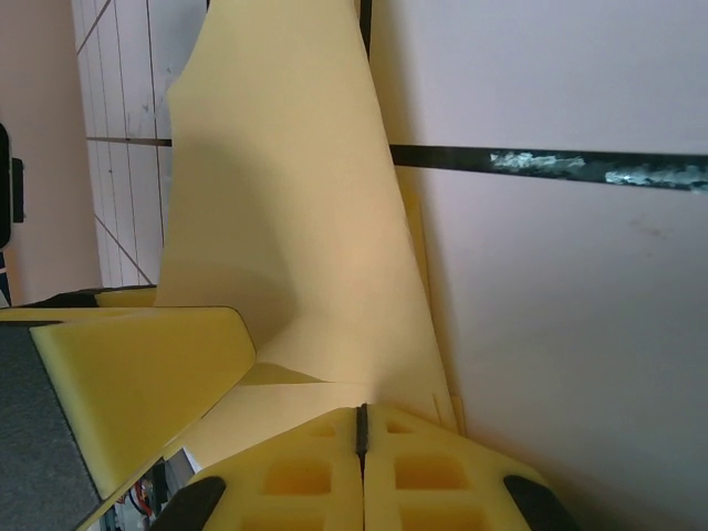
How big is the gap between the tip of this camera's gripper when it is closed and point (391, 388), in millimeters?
11

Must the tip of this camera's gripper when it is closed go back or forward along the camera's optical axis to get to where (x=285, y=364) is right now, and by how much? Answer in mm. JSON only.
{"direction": "forward", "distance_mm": 27}

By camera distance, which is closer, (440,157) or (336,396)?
(440,157)

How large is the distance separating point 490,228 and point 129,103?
0.314m

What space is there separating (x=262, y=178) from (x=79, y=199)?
0.614 meters

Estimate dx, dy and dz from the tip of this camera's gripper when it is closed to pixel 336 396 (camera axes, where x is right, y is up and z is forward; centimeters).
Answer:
(-0.6, 0.4, 1.4)

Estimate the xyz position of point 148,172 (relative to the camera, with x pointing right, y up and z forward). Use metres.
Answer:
(-0.132, 0.063, 0.280)

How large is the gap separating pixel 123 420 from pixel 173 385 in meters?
0.011

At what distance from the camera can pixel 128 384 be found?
0.085 metres

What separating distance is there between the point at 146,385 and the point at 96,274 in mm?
654

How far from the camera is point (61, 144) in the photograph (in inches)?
22.87

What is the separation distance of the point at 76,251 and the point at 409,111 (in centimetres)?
68.0

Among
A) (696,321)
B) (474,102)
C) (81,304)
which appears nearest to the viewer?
(696,321)

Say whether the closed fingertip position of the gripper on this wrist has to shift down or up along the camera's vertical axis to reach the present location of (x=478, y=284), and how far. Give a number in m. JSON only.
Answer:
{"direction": "up", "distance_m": 0.032}

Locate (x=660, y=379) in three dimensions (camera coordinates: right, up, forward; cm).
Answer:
(3.8, -1.4, 5.3)

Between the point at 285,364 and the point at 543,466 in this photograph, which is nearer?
the point at 543,466

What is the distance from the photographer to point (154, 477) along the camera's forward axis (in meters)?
0.365

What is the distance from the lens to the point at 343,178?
0.309 ft

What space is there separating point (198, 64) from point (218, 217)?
0.049 m

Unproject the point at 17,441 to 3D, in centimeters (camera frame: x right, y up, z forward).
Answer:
(-6.4, -3.2, 8.2)

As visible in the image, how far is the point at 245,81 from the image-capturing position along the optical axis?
4.62 inches

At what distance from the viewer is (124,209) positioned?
1.246 ft

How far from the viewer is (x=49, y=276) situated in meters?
0.617

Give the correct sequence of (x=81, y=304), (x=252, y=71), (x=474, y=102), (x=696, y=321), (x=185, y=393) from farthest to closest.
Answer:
(x=81, y=304)
(x=252, y=71)
(x=185, y=393)
(x=474, y=102)
(x=696, y=321)

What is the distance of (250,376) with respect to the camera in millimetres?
131

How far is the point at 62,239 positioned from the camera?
2.007 ft

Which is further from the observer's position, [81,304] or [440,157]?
[81,304]
